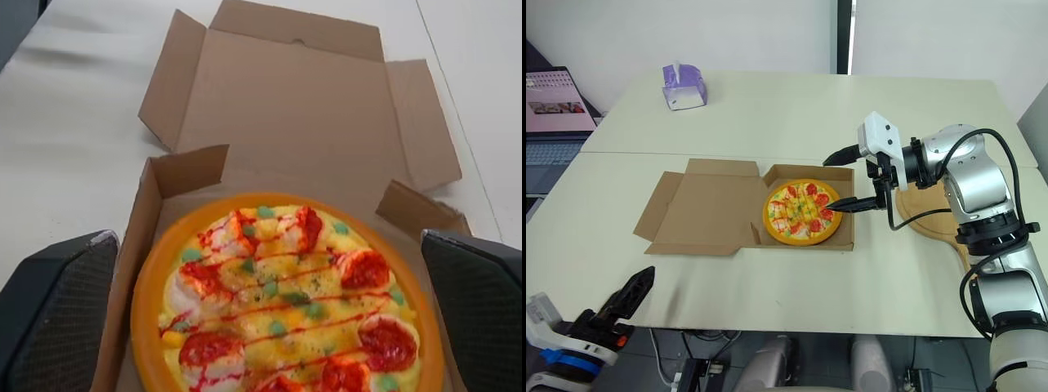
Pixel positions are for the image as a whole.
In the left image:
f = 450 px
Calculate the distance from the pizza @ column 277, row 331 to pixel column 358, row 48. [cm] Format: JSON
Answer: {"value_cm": 32.0}
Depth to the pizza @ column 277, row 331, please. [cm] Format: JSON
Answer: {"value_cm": 23.4}
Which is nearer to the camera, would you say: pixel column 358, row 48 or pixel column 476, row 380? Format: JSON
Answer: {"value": "pixel column 476, row 380"}
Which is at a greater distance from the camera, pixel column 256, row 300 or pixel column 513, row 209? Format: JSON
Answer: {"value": "pixel column 513, row 209"}
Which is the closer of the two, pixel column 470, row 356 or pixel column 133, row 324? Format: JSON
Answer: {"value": "pixel column 470, row 356"}
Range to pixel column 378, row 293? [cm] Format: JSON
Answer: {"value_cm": 25.7}
